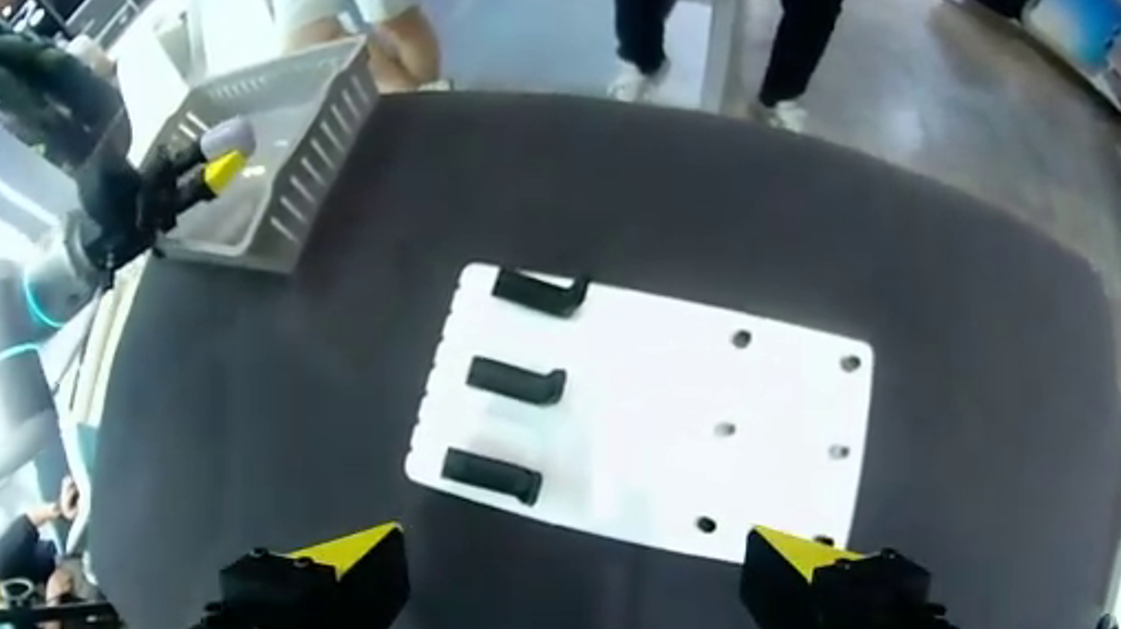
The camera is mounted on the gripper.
Check whether the width of the board is under 300 millimetres.
Yes

In this picture, how far from the camera is the board? (in mm)
About 289 millimetres

